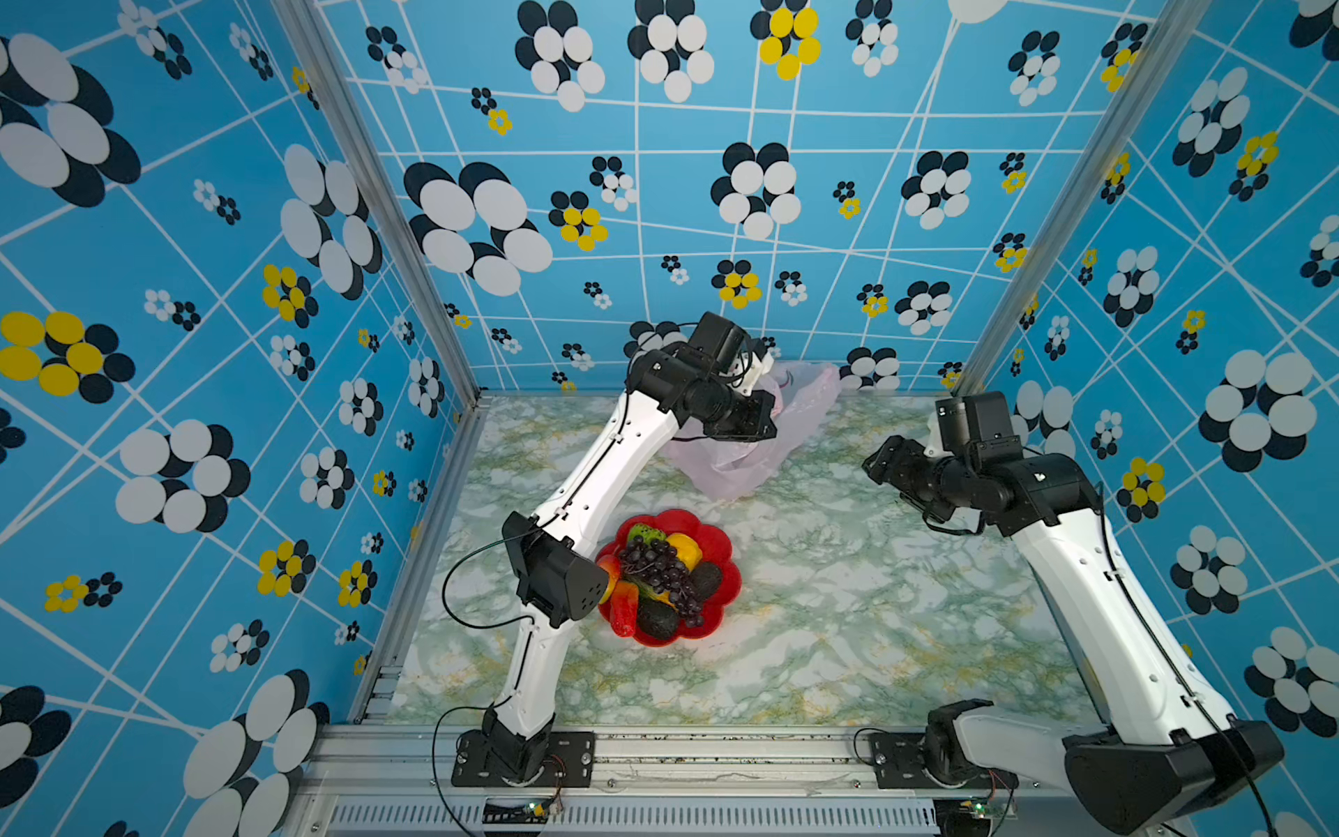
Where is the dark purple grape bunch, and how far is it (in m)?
(655, 561), 0.848 m
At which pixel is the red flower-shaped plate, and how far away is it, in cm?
(713, 542), 93.3 cm
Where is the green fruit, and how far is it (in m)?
(648, 533), 0.915 m
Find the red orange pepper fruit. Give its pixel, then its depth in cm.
(624, 596), 84.2 cm
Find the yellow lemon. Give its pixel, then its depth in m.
(688, 552), 0.898 m
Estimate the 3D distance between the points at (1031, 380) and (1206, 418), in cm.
35.3
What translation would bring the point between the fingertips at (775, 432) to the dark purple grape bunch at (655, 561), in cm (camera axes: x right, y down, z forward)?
-18.6, 21.1, 6.8
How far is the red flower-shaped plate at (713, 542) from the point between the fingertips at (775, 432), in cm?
26.4
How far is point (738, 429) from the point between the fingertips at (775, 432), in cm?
10.2
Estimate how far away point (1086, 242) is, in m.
0.89
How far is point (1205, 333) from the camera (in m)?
0.69
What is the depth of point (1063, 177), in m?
0.88
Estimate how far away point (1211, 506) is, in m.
0.67
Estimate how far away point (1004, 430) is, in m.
0.53
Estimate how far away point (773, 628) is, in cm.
88.0
